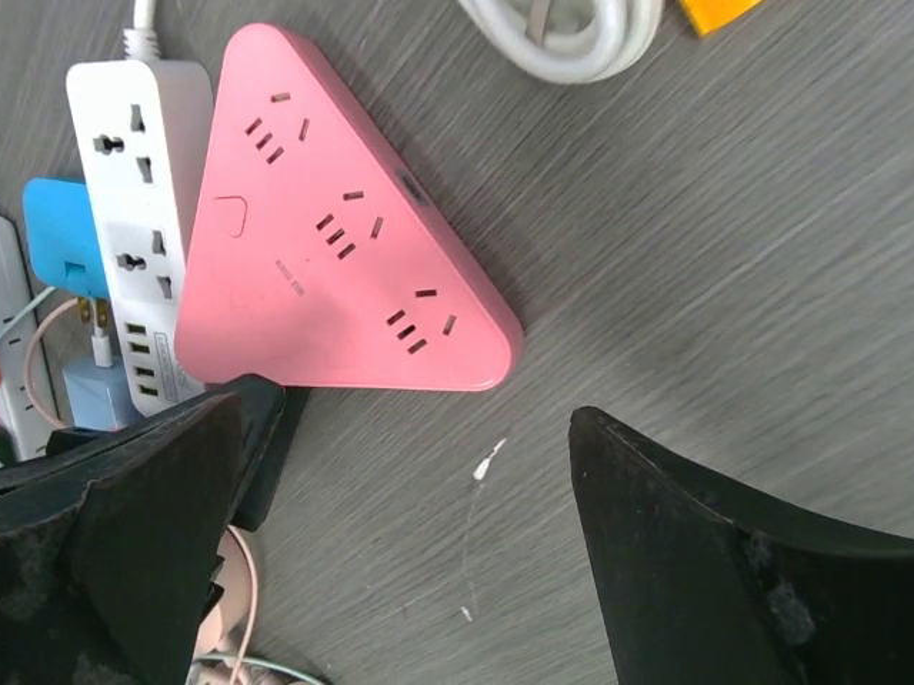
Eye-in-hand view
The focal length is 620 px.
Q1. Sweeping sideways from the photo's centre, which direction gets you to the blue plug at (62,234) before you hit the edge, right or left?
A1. left

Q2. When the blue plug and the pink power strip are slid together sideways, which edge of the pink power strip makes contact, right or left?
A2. left

